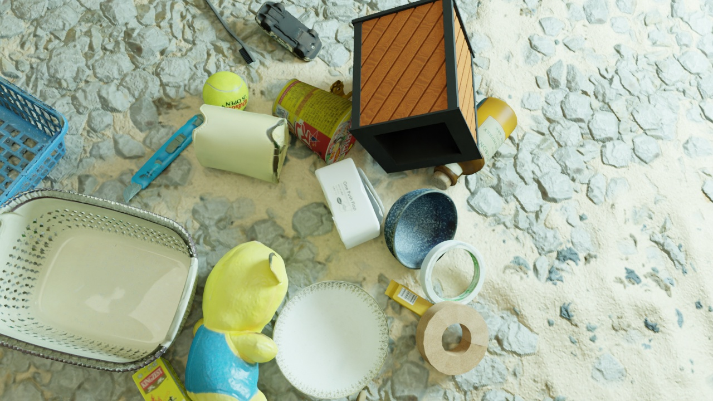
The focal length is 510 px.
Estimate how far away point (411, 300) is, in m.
0.699
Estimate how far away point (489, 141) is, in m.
0.725
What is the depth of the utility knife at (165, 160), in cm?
73.7
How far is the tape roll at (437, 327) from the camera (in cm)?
68.4
